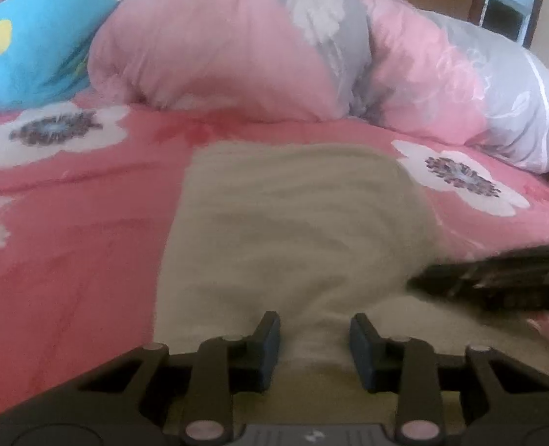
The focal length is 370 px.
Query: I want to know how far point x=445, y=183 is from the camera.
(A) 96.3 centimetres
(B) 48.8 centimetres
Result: (B) 48.8 centimetres
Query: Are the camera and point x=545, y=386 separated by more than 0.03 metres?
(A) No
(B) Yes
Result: (B) Yes
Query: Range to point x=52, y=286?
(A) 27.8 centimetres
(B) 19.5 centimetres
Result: (B) 19.5 centimetres
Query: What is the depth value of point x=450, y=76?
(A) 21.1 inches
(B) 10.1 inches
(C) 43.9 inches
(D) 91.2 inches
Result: (A) 21.1 inches
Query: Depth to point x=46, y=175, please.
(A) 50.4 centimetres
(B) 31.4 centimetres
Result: (B) 31.4 centimetres
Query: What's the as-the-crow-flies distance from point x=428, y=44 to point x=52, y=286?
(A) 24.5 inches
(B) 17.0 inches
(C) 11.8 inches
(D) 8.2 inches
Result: (A) 24.5 inches
